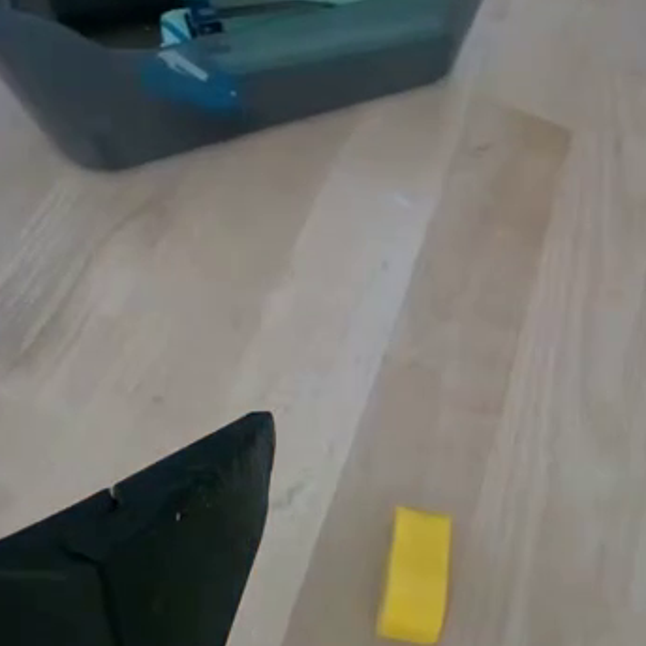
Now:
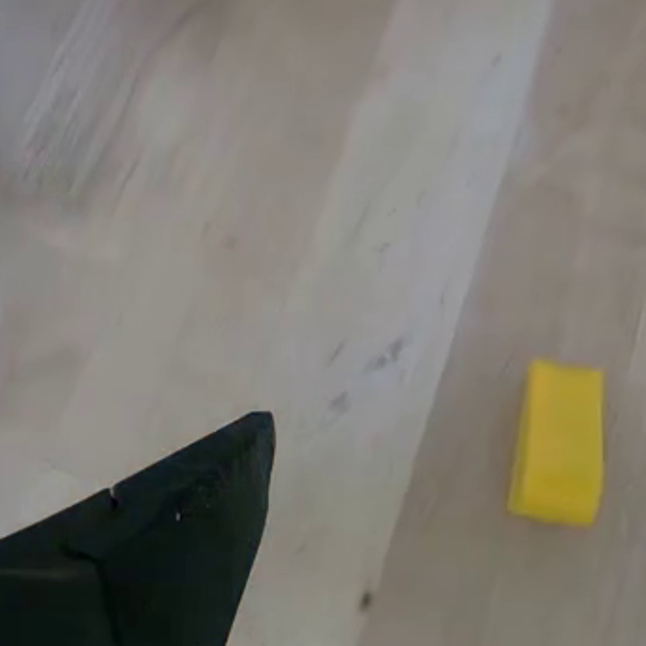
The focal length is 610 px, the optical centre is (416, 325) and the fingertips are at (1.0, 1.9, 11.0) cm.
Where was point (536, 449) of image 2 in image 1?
[395, 581]
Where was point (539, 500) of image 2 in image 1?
[396, 622]
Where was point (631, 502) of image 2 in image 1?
[472, 627]
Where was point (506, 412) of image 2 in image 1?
[376, 554]
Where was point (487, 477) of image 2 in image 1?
[359, 605]
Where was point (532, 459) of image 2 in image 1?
[393, 589]
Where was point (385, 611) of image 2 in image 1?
out of view
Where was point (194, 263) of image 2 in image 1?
[122, 418]
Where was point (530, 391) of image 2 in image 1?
[394, 532]
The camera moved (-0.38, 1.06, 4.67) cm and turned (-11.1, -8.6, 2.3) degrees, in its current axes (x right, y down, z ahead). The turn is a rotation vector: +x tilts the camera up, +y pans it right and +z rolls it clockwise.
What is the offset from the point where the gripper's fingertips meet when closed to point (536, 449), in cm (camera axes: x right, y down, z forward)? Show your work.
In image 1: (395, 581)
Lens distortion: small
With the camera's turn undone = (395, 581) rotated by (11.1, 8.6, -2.3) degrees = (493, 451)
Parallax in x = 493 - 536 = -43 px
Pixels from centre = 493 - 416 = 77 px
Depth = (focal length * move right - pixels from centre * move ahead) / parallax = (610 * (-0.38) - 77 * 4.67) / (-43) = (-231.8 - 359.59) / (-43) = -591.39 / (-43) = 13.8 cm
Right of the camera = (x - centre x) * depth / focal length = (536 - 416) * 13.8 / 610 = 2.7 cm
Down from the camera = (y - centre y) * depth / focal length = (449 - 325) * 13.8 / 610 = 2.8 cm
Offset = (right, down, depth) - fingertips = (2.7, 2.8, 13.8) - (1.0, 1.9, 11.0) = (1.7, 0.9, 2.8) cm
Between the fingers? no
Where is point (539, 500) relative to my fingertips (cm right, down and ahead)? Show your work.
In image 1: (396, 622)
Lens distortion: small
With the camera's turn undone = (396, 622) rotated by (11.1, 8.6, -2.3) degrees = (495, 487)
Parallax in x = 495 - 539 = -44 px
Pixels from centre = 495 - 416 = 79 px
Depth = (focal length * move right - pixels from centre * move ahead) / parallax = (610 * (-0.38) - 79 * 4.67) / (-44) = (-231.8 - 368.93) / (-44) = -600.73 / (-44) = 13.7 cm
Right of the camera = (x - centre x) * depth / focal length = (539 - 416) * 13.7 / 610 = 2.8 cm
Down from the camera = (y - centre y) * depth / focal length = (500 - 325) * 13.7 / 610 = 3.9 cm
Offset = (right, down, depth) - fingertips = (2.8, 3.9, 13.7) - (1.0, 1.9, 11.0) = (1.8, 2.0, 2.7) cm
Between the fingers? no
